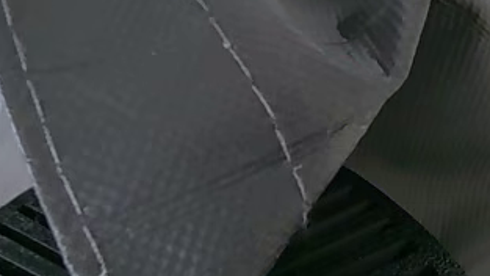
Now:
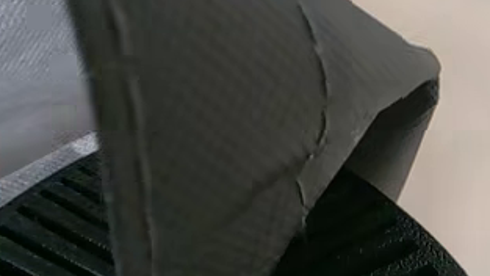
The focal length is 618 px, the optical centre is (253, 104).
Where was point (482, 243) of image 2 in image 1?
out of view
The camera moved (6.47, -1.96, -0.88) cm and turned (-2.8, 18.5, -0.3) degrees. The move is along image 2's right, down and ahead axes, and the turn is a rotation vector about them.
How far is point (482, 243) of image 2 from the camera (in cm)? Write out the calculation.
In image 1: out of view, so can't triangulate
Depth ≈ 37.2 cm
